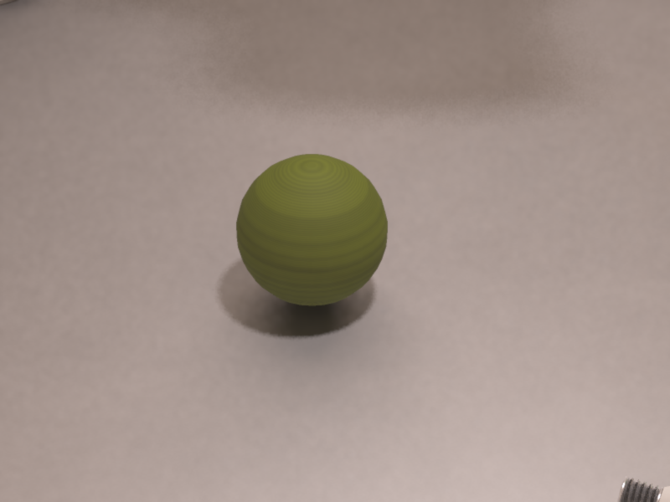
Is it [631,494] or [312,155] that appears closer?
[631,494]

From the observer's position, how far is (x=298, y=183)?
1.579ft

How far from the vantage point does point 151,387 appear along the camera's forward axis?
474mm

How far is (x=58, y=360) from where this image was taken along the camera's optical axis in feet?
1.594

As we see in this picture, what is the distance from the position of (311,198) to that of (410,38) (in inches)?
9.51

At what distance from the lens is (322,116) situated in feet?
2.067

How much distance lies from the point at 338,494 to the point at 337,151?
211mm

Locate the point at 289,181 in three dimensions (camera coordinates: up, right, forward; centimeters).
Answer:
(2.5, -1.6, 48.3)

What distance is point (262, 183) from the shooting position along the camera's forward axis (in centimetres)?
49.0

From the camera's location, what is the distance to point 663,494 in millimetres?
408

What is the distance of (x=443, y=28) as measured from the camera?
0.707 meters

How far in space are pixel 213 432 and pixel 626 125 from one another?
272mm

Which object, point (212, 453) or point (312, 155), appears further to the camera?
point (312, 155)

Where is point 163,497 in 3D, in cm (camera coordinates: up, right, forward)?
(-7.9, -5.5, 43.1)

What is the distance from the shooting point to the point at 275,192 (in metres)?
0.482

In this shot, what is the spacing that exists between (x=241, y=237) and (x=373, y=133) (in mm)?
144

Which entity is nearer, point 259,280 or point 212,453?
point 212,453

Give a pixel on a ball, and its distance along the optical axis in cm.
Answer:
[311,229], 47.5 cm
